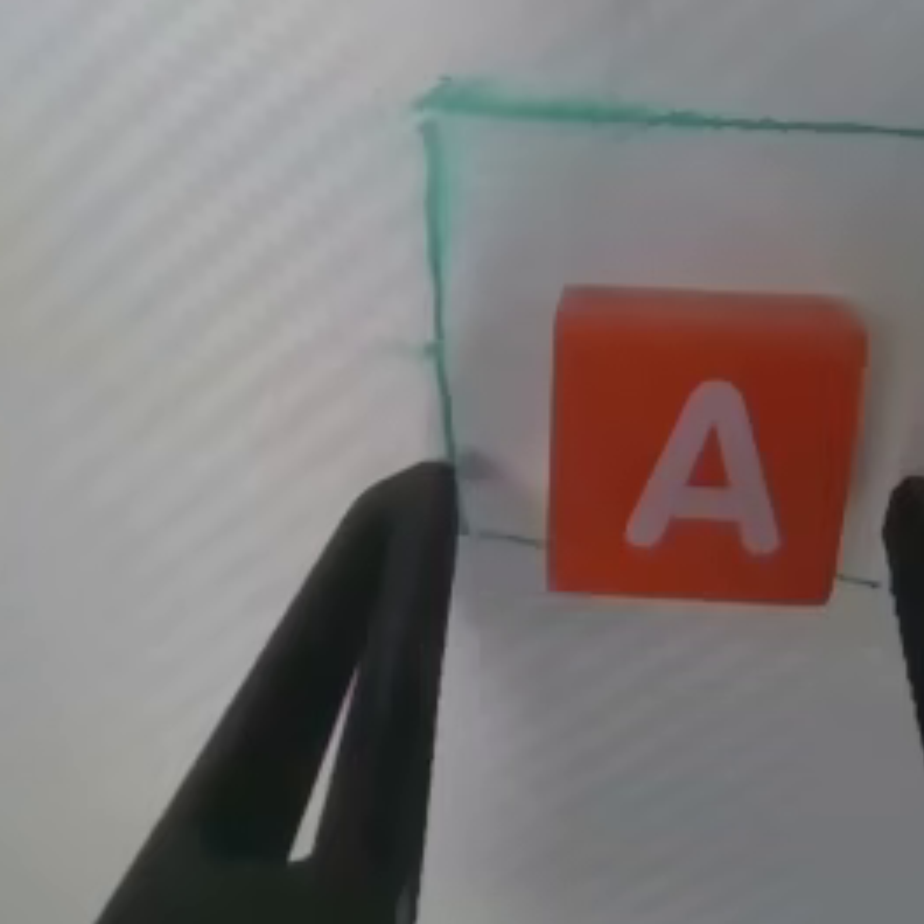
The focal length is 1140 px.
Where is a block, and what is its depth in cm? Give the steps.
Location: (705, 446)
Opposite edges: (555, 437), (853, 452)
Size in the image = √((853 - 555)² + (452 - 437)²) = 298 px
Real size ≈ 2.9 cm
Depth = focal length · real size / size in the image = 1140 · 2.9 / 298 = 11.1 cm
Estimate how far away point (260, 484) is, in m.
0.132
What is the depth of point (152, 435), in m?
0.130
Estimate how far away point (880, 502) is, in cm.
13.0
